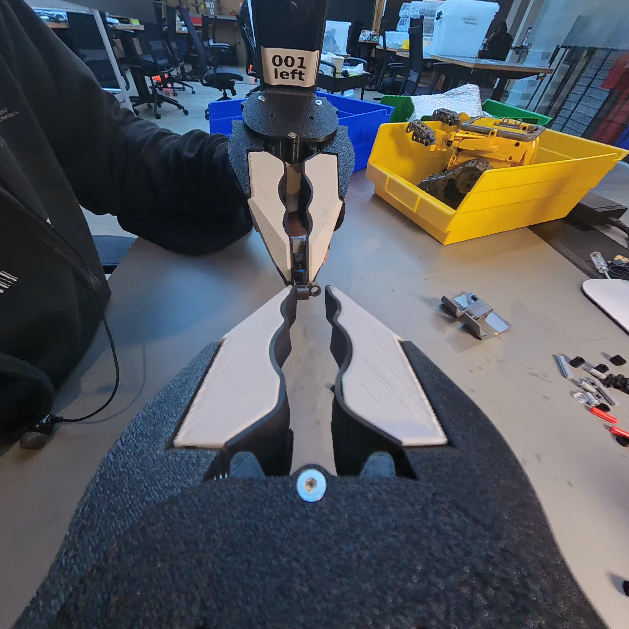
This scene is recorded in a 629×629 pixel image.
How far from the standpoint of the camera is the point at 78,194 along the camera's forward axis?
316 mm

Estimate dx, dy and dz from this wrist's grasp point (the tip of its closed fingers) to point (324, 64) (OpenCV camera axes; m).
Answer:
(0.069, -1.652, 1.606)

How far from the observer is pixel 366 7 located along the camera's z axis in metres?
4.867

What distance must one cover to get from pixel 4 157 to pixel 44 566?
25.5cm

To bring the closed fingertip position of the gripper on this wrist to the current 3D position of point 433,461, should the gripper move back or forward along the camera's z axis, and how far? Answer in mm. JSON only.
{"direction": "back", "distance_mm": 93}

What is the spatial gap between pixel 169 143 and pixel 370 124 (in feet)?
1.185

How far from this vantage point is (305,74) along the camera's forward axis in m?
0.194

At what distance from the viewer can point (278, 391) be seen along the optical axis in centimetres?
7.6

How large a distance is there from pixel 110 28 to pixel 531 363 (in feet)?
15.574

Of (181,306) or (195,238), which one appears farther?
(195,238)

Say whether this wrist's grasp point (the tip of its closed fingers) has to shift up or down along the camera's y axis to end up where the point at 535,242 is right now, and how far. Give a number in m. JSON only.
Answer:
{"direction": "up", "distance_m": 0.091}

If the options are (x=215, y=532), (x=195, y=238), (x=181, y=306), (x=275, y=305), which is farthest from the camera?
(x=195, y=238)

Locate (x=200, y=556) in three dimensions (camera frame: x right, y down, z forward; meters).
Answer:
(-0.018, 0.039, 0.043)

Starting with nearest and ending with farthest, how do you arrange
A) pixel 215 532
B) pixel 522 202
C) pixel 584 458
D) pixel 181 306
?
pixel 215 532, pixel 584 458, pixel 181 306, pixel 522 202

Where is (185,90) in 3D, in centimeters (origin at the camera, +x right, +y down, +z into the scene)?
(-212.8, -368.1, 434.5)

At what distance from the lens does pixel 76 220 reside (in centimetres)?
24.8

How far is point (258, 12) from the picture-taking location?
15.3 centimetres

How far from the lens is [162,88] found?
406.0cm

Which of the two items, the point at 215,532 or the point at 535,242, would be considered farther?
the point at 535,242

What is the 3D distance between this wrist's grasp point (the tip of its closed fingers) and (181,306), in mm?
178

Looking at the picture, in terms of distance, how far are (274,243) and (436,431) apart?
0.140 meters

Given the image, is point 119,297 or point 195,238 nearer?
point 119,297

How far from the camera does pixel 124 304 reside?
0.266 metres

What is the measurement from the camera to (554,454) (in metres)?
0.187

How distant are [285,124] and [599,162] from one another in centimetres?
45.0

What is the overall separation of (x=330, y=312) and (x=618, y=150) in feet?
1.782

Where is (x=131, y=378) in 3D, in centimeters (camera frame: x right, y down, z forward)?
(-14.7, 5.1, 21.2)
